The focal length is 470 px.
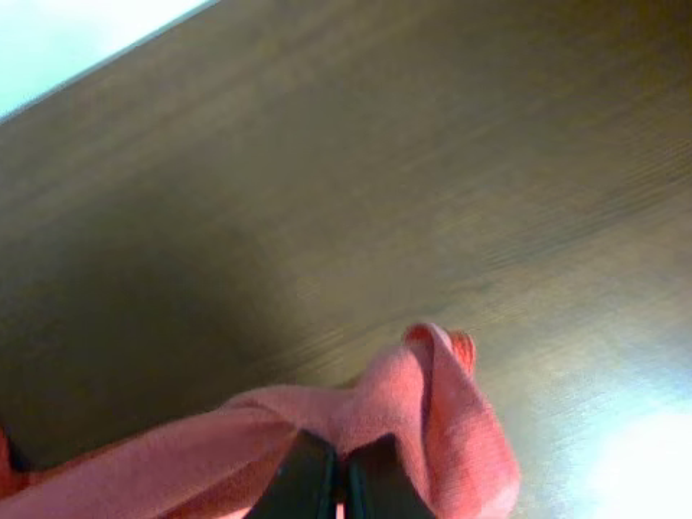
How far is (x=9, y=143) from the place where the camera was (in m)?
0.53

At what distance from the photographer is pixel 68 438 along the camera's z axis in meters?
0.47

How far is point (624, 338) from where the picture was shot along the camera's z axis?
40.7cm

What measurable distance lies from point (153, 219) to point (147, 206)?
0.054ft

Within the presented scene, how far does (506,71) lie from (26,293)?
0.56 metres

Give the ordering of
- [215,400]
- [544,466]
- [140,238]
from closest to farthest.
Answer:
[544,466], [215,400], [140,238]

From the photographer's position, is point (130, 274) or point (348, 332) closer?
point (348, 332)

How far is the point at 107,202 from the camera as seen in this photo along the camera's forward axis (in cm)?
50.3

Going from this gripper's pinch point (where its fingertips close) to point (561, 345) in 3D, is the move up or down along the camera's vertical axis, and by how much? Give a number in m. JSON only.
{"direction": "down", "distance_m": 0.041}

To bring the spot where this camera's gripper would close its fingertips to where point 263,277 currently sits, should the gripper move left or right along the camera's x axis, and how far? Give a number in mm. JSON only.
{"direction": "left", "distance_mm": 81}

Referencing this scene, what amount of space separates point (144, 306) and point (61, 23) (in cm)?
30.2

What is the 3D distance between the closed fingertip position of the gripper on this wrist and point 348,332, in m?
0.35

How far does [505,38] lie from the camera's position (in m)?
0.47

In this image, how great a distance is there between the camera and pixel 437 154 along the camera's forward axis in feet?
1.50

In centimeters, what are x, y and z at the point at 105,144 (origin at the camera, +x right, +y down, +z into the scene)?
(-26.8, -12.8, 51.4)

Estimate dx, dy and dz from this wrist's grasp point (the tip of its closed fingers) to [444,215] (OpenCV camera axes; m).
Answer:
(0.095, -0.076, 0.353)

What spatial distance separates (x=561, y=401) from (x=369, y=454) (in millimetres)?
393

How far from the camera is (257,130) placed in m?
0.49

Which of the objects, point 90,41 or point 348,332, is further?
point 90,41

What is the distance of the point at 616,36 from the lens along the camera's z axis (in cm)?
45.2

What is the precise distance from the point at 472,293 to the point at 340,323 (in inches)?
4.92

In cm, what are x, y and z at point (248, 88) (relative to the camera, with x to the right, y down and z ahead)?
(-10.5, -18.4, 50.0)

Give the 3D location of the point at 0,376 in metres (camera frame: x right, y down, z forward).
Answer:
(-0.368, 0.125, 0.489)

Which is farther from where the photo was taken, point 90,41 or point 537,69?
point 90,41

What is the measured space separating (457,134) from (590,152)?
0.12m

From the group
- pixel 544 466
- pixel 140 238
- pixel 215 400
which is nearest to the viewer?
pixel 544 466

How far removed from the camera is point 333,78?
19.22 inches
